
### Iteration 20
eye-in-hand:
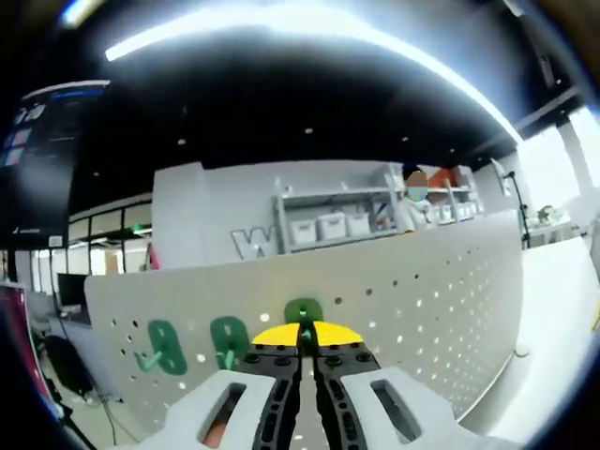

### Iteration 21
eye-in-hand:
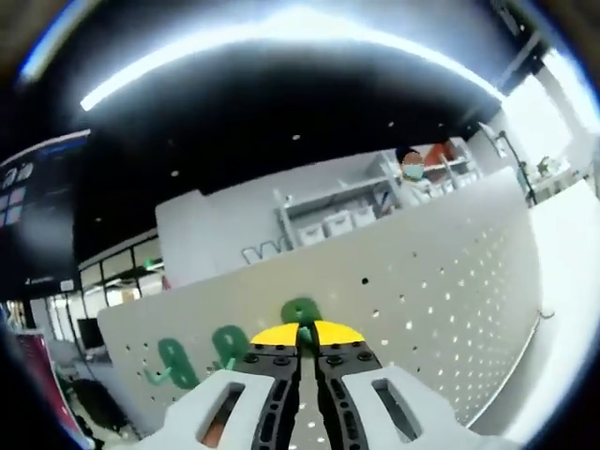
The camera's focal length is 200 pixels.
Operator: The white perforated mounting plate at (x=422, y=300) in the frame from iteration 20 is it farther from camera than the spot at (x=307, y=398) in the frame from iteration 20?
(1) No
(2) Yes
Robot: 2
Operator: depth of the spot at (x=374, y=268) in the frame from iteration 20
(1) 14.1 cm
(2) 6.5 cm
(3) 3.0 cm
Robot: 1
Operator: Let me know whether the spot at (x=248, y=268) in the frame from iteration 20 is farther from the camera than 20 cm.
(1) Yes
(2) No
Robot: 2
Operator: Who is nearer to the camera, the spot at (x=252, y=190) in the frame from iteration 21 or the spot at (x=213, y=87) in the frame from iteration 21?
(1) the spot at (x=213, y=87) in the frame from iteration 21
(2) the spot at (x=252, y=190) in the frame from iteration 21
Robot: 1
